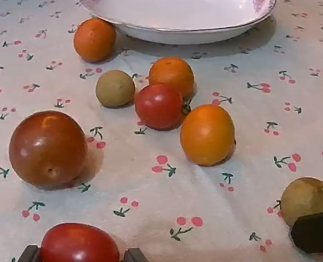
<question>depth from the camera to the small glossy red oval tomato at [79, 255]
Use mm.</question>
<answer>I'd estimate 141 millimeters.</answer>
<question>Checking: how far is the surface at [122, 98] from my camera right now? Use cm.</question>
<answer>I'd estimate 24.4 centimeters.</answer>
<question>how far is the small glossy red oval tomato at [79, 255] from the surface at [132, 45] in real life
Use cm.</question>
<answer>It's about 21.4 centimeters.</answer>
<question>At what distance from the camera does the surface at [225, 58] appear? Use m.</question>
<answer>Close to 0.297 meters.</answer>
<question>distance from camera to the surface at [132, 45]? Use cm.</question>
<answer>It's roughly 31.4 centimeters from the lens.</answer>
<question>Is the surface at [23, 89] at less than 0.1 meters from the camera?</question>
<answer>no</answer>
